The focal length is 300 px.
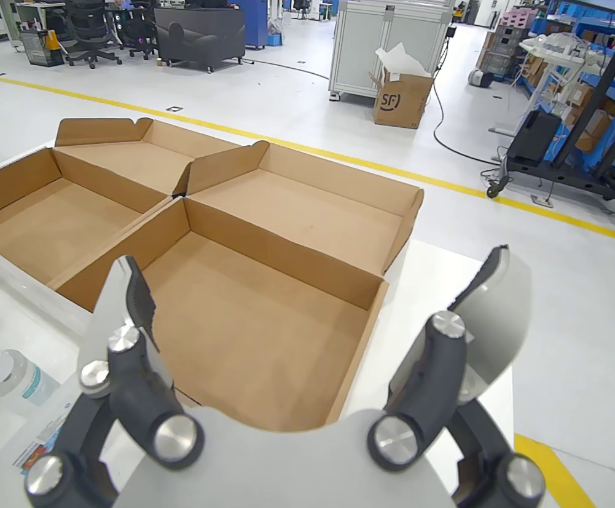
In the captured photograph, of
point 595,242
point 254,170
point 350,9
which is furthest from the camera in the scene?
point 350,9

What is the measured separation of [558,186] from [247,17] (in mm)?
4028

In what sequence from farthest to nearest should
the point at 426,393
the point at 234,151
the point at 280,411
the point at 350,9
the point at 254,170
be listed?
the point at 350,9 > the point at 254,170 > the point at 234,151 > the point at 280,411 > the point at 426,393

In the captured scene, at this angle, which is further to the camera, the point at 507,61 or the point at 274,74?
the point at 507,61

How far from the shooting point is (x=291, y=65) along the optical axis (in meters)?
3.458

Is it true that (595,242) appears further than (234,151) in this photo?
Yes

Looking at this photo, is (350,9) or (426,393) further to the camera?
(350,9)

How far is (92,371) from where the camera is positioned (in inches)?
3.05

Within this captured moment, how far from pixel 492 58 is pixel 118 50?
4950 mm

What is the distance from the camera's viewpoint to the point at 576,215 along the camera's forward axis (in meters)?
1.660

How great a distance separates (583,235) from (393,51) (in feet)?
5.500

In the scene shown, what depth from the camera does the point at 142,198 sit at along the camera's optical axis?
470mm

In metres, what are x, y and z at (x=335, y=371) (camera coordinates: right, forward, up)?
(0.030, 0.344, -0.134)

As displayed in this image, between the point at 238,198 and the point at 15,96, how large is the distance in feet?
10.802

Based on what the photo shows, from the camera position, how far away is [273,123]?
2.197 m

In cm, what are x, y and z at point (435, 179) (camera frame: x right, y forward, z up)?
(78.8, 180.4, 46.3)

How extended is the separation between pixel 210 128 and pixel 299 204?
1.902 meters

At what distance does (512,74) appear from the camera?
3644 mm

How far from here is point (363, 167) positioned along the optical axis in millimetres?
1831

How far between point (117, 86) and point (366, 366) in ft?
11.082

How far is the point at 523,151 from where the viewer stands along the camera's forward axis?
172.8 centimetres

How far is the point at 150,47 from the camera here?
3.407 m

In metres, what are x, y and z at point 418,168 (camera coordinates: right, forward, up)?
(0.709, 1.877, 0.555)
